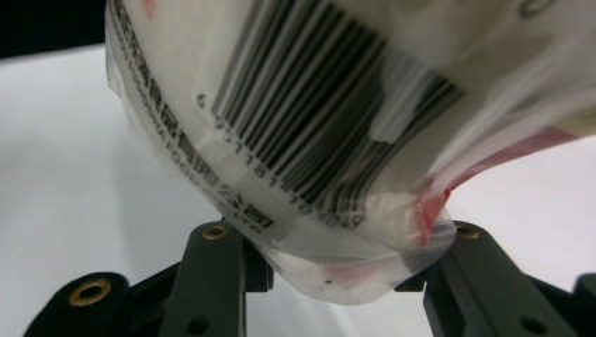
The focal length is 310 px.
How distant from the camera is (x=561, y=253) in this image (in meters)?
0.153

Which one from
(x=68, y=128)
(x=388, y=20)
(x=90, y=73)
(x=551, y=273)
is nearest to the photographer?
(x=388, y=20)

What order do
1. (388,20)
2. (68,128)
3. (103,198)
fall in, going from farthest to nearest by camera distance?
(68,128) > (103,198) > (388,20)

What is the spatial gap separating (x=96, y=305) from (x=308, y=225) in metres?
0.043

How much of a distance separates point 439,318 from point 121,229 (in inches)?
6.20

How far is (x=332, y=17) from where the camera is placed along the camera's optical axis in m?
0.037

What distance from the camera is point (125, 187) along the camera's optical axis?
0.182m

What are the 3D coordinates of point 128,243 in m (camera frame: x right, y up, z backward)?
(-0.087, -0.039, -0.157)

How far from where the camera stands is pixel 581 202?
0.573 feet

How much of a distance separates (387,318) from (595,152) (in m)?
0.192

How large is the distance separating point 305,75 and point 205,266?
4.6 centimetres

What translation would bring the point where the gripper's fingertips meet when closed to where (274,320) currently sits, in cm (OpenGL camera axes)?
(-1.9, -5.7, -1.9)

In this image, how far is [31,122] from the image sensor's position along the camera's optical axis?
0.220 m

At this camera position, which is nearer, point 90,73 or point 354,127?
point 354,127

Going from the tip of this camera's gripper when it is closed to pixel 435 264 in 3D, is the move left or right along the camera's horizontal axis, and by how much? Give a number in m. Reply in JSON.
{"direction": "right", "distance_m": 0.023}

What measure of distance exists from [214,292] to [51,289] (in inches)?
5.22

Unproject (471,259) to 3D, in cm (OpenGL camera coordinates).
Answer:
(3.7, -1.9, -6.4)

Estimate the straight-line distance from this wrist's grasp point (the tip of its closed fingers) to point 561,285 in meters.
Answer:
0.120

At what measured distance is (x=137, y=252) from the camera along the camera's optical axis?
0.504ft

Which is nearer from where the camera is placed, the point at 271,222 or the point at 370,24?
the point at 370,24

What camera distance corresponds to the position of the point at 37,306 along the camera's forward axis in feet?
0.445

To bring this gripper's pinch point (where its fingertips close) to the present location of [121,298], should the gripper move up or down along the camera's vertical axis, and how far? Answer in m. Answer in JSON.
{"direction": "down", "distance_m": 0.017}

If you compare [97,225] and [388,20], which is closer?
[388,20]

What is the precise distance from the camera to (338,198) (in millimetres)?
51

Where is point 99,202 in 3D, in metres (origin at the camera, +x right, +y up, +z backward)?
(-0.114, -0.019, -0.174)

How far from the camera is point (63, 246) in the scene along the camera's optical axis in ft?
0.512

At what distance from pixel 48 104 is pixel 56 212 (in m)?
0.113
